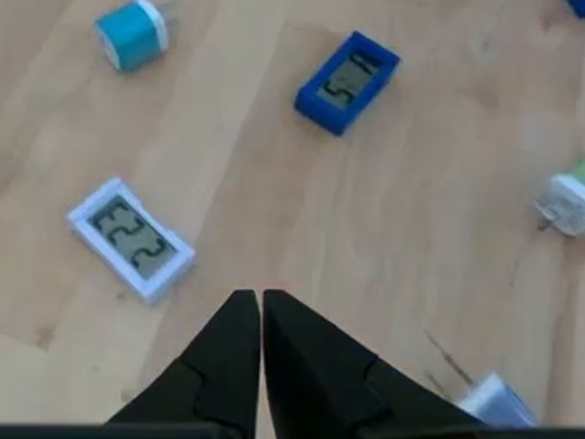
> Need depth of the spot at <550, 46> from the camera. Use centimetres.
approximately 38cm
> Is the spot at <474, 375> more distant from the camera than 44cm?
no
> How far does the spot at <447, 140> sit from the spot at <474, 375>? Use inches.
approximately 5in
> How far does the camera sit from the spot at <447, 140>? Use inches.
approximately 13in
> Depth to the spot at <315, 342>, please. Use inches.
approximately 3in
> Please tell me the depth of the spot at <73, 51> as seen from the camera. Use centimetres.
approximately 33cm
